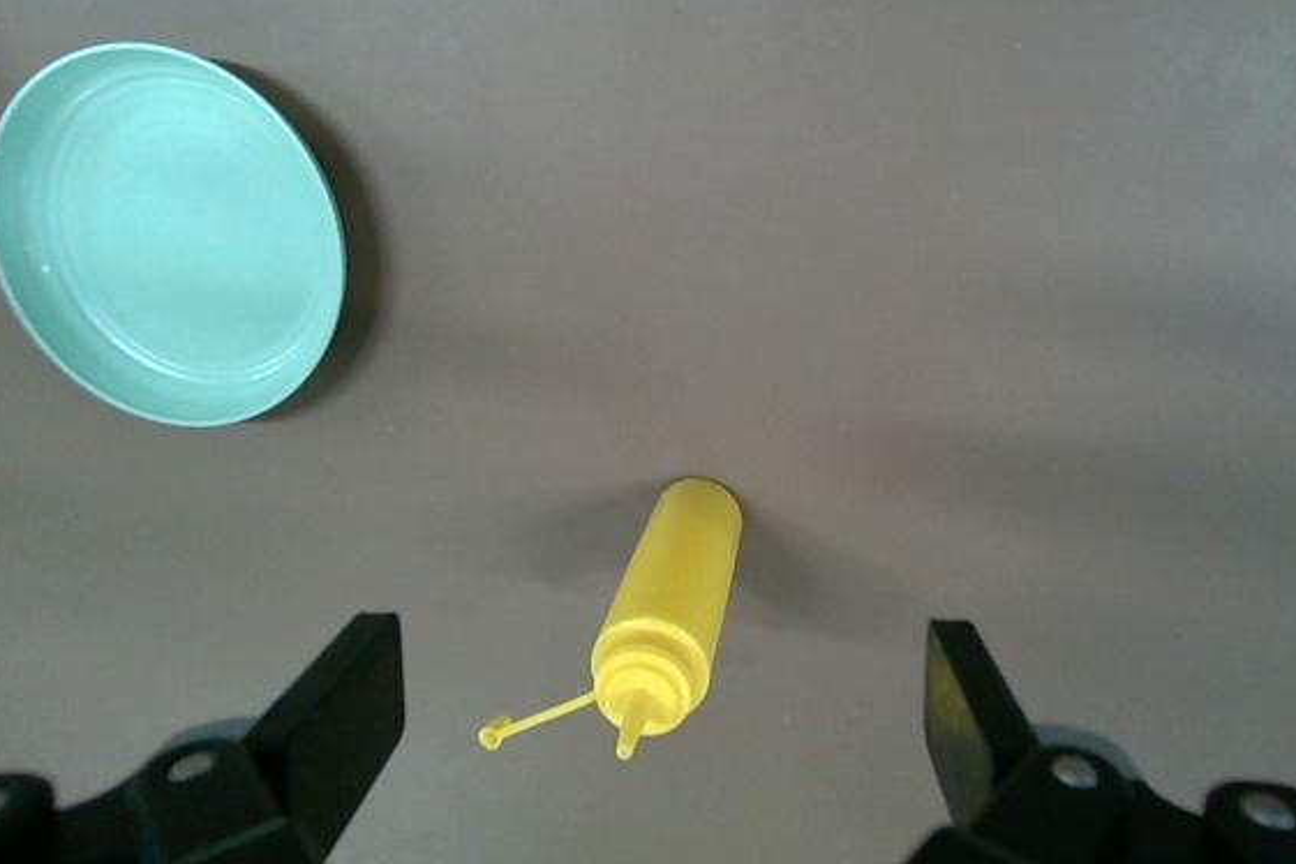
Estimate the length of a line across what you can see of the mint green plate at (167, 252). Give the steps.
Real size ~ 19.8 cm
Edge pixels: (21, 92), (306, 376)
Size in the image = sqrt((306 - 21)**2 + (376 - 92)**2) = 402 px
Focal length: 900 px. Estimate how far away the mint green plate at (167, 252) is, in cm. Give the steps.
Distance = focal length * real size / size in the image = 900 * 19.8 / 402 = 44.3 cm
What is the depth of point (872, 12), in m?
0.407
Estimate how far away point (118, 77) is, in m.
0.449
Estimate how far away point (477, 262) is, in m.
0.462
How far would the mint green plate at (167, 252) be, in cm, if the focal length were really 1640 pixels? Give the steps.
Distance = focal length * real size / size in the image = 1640 * 19.8 / 402 = 80.8 cm
